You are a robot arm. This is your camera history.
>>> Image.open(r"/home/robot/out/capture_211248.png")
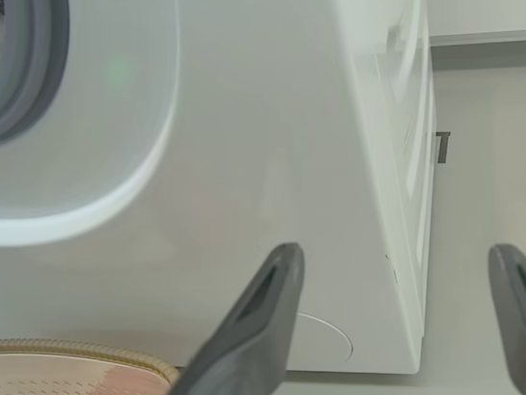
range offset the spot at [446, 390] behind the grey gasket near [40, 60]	9.8cm.
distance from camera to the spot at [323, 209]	26.1cm.
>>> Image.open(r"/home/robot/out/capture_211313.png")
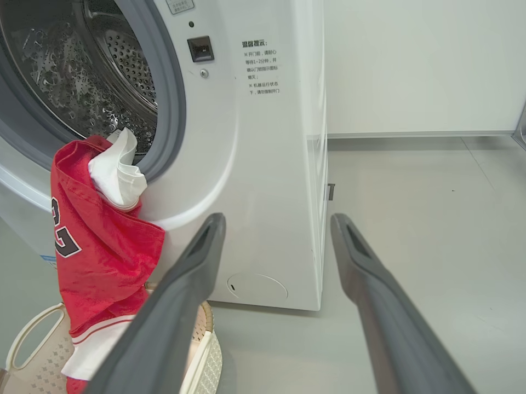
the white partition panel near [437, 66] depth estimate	64.7cm.
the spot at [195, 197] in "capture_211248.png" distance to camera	28.0cm.
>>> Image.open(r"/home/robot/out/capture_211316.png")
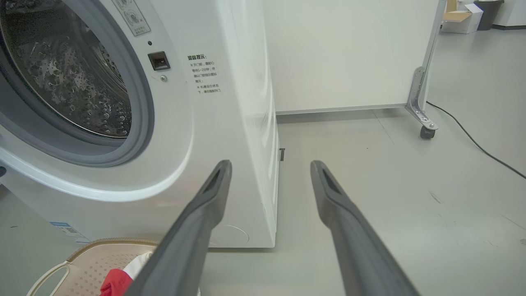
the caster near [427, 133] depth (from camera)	64.7cm.
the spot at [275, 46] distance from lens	65.6cm.
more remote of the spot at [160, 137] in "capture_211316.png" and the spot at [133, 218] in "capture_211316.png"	The spot at [133, 218] in "capture_211316.png".
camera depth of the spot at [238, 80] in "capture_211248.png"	22.4cm.
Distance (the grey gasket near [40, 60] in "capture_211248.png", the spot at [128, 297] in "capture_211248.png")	17.3cm.
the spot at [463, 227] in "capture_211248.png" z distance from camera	49.8cm.
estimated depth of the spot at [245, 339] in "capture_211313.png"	42.3cm.
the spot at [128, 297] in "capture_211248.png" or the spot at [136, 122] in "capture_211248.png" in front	The spot at [136, 122] in "capture_211248.png".
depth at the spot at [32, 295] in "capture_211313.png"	55.8cm.
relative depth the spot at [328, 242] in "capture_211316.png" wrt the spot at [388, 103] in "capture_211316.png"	-30.7cm.
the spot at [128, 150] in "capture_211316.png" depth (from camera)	29.4cm.
